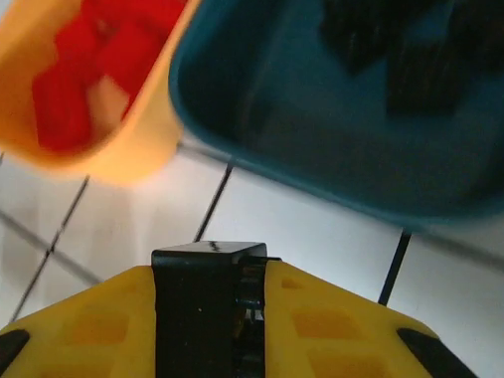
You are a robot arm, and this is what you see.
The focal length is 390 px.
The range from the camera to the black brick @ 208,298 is 7.3 centimeters.
